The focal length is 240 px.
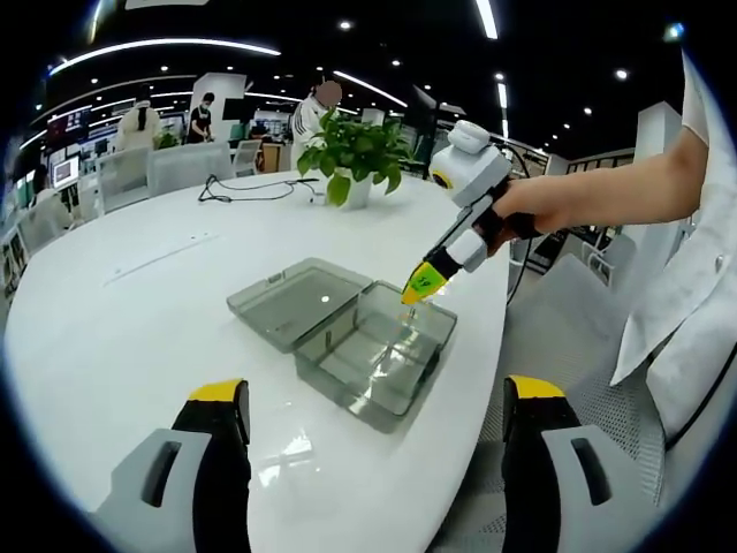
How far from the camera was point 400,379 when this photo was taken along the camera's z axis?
244 mm

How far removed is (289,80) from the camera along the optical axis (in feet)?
12.11

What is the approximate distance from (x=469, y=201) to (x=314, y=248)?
1.065 feet

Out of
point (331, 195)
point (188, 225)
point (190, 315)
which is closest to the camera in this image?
point (190, 315)

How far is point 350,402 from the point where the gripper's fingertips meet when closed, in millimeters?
116

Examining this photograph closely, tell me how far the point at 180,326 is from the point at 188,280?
0.357ft

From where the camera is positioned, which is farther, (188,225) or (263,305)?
(188,225)

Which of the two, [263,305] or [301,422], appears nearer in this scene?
[301,422]

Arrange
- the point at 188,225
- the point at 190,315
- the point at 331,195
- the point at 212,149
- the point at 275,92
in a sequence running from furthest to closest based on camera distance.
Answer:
the point at 275,92
the point at 212,149
the point at 331,195
the point at 188,225
the point at 190,315

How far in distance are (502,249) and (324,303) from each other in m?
0.63

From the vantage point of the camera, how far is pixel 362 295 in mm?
295

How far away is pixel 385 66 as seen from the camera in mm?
3276

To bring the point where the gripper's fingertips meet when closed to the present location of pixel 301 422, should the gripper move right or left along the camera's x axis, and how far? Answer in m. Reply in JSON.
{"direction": "left", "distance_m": 0.069}

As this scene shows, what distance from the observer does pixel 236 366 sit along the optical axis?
0.21 metres

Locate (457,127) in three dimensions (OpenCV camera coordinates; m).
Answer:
(0.083, -0.147, 0.198)

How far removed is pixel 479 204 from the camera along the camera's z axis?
0.679 feet

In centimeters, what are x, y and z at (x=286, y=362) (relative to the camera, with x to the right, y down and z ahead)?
(-9.4, 9.3, 23.6)

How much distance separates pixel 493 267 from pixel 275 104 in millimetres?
5528

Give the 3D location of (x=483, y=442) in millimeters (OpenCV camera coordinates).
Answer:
(117, 180, 194)

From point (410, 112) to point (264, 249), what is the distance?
182.0 cm

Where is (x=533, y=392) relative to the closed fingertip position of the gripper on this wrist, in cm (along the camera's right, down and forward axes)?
(6.6, -0.8, -3.6)

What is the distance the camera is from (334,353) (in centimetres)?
25.9

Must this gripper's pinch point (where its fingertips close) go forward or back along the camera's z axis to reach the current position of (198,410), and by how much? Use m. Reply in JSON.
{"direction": "back", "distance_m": 0.053}

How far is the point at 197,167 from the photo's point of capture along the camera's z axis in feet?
2.79

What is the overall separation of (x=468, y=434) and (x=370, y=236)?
0.47 metres

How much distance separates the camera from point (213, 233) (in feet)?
1.50

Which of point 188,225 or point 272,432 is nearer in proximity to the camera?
point 272,432
